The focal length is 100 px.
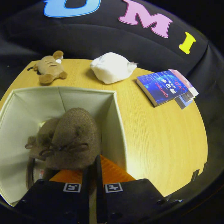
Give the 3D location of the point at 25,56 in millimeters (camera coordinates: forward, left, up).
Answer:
(385, 539, 444)

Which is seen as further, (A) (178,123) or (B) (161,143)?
(A) (178,123)

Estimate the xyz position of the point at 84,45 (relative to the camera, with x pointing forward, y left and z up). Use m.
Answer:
(0.453, 0.134, 0.439)

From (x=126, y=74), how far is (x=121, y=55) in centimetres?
28.8

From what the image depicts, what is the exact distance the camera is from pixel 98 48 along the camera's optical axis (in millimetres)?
485

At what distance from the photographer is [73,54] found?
0.493 m

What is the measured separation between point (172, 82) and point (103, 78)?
35.9 centimetres

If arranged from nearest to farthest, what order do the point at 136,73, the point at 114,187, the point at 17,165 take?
the point at 114,187 → the point at 17,165 → the point at 136,73

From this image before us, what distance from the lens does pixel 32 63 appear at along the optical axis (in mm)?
392

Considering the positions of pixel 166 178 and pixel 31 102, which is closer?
pixel 31 102

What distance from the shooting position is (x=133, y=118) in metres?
0.357

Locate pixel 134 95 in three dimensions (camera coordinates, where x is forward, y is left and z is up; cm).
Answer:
(42.4, -9.8, 8.1)

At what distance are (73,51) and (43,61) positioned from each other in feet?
0.732

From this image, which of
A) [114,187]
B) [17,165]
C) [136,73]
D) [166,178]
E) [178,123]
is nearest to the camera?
[114,187]

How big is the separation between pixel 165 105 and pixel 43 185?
0.523 metres

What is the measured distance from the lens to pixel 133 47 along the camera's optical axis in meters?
0.496

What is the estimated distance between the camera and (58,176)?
0.237 ft

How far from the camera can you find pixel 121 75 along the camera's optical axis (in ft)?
1.226

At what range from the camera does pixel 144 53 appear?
543 mm

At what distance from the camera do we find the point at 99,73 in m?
0.361

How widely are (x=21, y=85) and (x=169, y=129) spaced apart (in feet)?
2.206

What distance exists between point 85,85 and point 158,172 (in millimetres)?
463

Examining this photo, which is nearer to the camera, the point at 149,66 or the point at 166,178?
the point at 166,178
